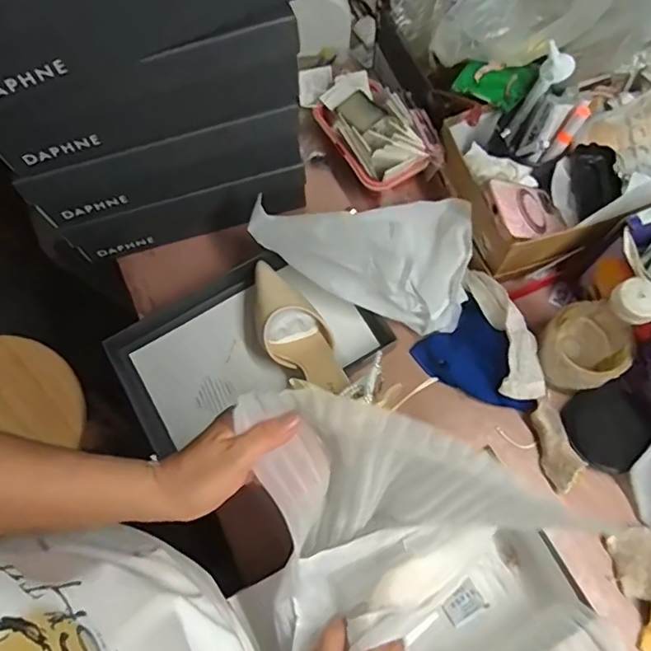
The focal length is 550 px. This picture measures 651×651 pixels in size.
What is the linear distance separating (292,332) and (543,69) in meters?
0.421

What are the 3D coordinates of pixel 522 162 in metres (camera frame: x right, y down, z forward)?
(0.233, -0.193, 0.647)

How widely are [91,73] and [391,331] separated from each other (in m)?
0.395

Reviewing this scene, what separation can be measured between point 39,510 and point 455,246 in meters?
0.478

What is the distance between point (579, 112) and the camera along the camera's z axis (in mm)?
601

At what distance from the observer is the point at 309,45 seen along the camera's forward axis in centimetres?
75.5

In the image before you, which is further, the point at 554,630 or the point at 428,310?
the point at 428,310

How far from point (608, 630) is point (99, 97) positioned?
648 millimetres

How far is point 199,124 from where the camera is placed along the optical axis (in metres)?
0.555

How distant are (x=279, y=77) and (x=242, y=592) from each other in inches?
19.59

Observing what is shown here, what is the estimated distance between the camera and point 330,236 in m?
0.562

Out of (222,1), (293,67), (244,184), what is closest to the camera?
(222,1)

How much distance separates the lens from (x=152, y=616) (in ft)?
1.123

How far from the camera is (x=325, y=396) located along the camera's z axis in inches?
15.31

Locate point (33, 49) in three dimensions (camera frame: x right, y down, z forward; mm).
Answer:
(-224, -211, 418)

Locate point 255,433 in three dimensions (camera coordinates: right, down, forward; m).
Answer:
(-0.052, 0.081, 0.406)

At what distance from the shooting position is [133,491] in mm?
384

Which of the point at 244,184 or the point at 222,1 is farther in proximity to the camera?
the point at 244,184

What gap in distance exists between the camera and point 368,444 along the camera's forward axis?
15.31 inches

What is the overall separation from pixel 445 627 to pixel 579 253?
43.7 centimetres

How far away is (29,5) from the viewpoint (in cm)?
39.0

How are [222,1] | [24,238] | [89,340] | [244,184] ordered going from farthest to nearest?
[89,340] → [24,238] → [244,184] → [222,1]
